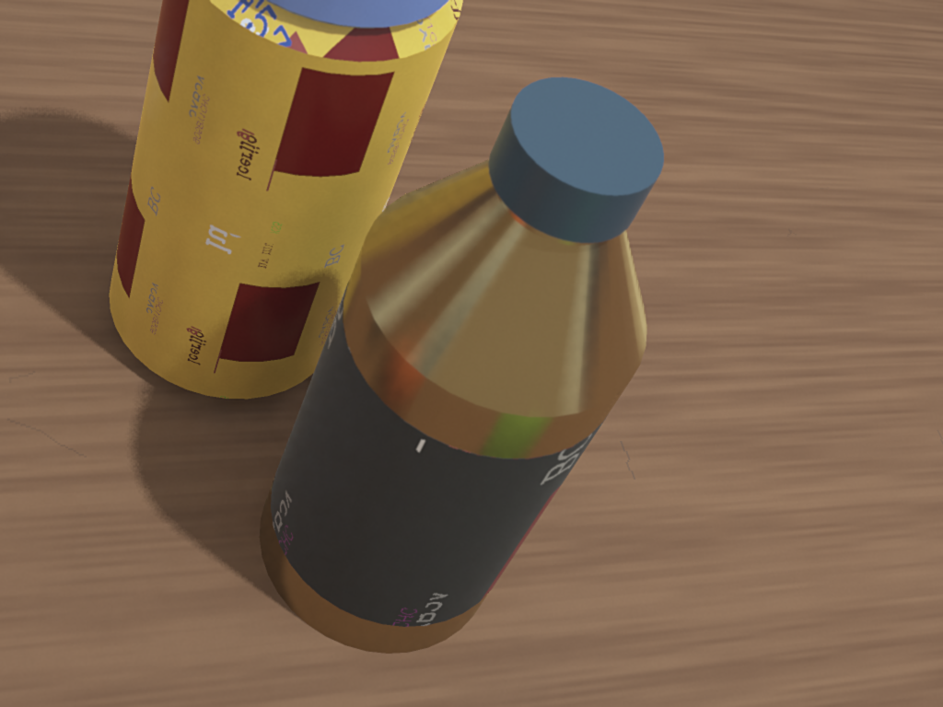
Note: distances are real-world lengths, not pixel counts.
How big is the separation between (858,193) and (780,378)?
0.11 m

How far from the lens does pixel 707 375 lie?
0.45 meters

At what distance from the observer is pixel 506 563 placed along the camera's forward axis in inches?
13.49

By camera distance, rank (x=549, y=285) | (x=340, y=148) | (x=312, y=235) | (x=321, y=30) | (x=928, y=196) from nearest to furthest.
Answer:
(x=549, y=285) < (x=321, y=30) < (x=340, y=148) < (x=312, y=235) < (x=928, y=196)

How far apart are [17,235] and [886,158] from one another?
0.33 metres

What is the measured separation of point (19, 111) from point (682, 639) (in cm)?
24.7

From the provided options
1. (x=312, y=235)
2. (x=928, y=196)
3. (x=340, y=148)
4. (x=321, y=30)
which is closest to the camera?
(x=321, y=30)

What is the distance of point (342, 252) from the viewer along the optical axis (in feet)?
1.14

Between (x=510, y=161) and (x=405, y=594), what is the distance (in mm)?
119

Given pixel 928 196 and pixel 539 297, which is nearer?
pixel 539 297

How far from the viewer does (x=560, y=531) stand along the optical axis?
394mm

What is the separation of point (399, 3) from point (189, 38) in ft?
0.15

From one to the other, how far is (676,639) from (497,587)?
5.1 centimetres

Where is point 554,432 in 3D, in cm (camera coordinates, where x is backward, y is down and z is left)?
(-28.5, 1.6, -1.7)

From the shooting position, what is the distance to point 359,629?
13.63 inches

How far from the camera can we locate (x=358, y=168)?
1.051ft

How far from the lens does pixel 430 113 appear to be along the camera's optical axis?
48.3 centimetres

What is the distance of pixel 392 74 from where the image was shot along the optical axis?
0.30 metres

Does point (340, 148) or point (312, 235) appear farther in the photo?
point (312, 235)

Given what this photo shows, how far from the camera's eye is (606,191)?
0.830 feet

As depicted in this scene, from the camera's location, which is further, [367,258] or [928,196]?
[928,196]

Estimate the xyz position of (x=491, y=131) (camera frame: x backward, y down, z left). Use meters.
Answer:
(-0.487, -0.076, -0.007)

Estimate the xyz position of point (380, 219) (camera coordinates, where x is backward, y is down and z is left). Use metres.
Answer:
(-0.294, -0.028, 0.019)
